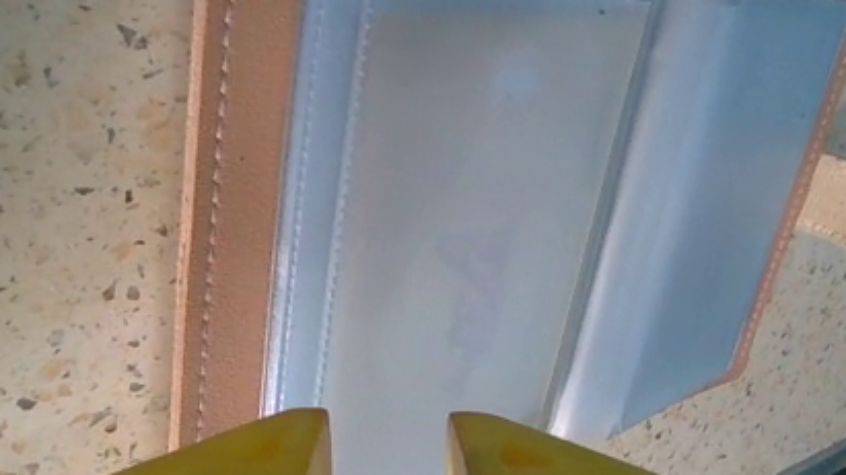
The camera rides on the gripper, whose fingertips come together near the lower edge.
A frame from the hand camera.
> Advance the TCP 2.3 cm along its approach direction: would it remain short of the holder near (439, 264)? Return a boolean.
true
